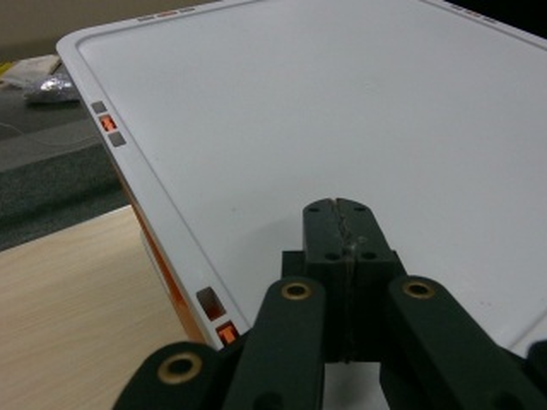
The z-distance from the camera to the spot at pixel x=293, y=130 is 15.5 cm.
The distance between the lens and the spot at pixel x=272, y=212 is 12.3 cm.
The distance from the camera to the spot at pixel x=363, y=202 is 12.6 cm.
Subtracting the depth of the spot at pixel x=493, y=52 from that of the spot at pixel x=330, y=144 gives -5.1 cm.
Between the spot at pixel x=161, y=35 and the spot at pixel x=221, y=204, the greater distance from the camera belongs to the spot at pixel x=161, y=35.
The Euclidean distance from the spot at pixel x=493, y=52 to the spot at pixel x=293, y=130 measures 13.6 cm.
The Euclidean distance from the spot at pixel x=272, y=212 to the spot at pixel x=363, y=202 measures 3.1 cm.
